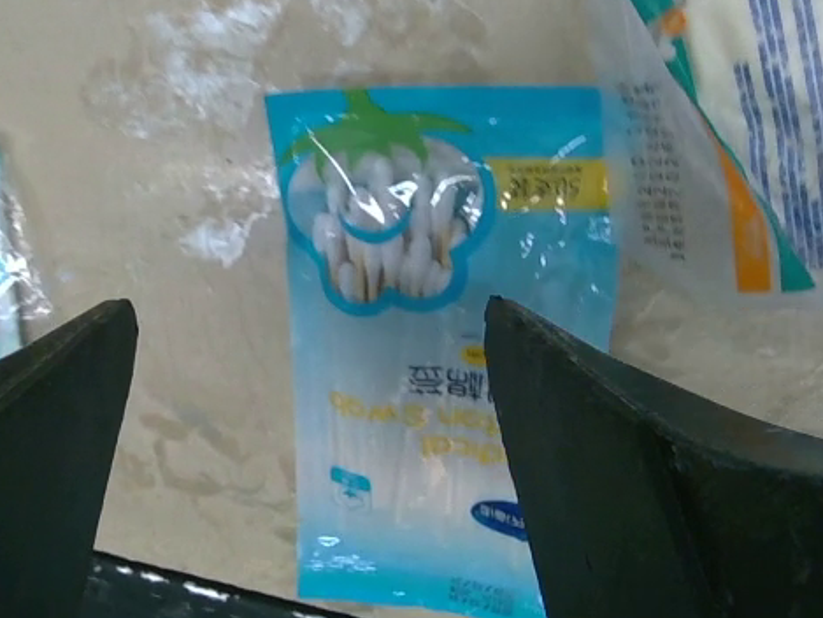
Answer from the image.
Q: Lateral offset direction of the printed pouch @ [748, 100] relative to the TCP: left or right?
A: Right.
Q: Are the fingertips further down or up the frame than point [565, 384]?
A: Up.
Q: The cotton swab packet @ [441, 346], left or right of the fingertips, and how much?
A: Right: 4 centimetres.
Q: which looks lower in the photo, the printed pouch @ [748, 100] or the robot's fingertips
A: The robot's fingertips.
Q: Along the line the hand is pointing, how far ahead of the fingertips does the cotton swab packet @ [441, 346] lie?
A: 2 centimetres.
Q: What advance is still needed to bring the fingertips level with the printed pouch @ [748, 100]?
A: 5 centimetres.
